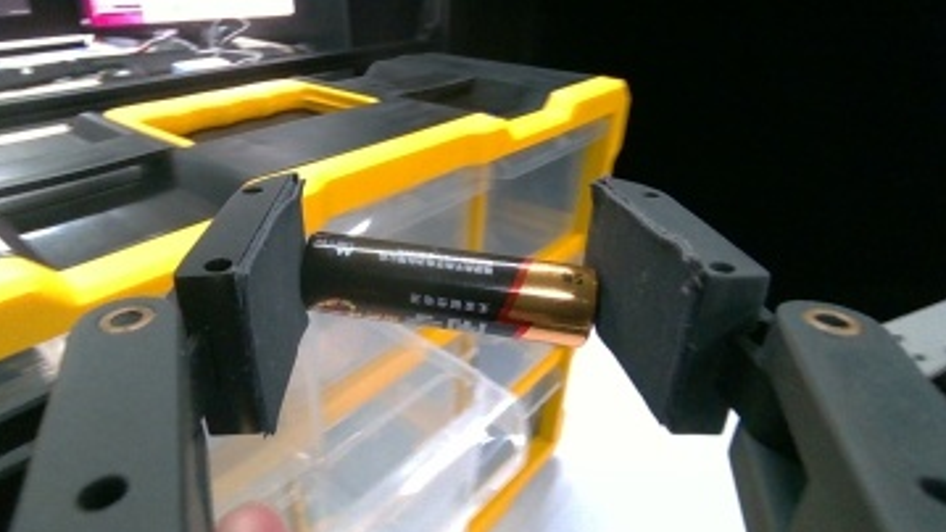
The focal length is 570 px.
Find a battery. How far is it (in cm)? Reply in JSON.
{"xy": [449, 288], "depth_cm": 11.7}
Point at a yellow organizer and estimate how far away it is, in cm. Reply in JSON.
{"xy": [40, 291], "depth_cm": 13.2}
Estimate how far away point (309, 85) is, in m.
0.32
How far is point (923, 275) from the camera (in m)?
1.02
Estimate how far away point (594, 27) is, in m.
1.32
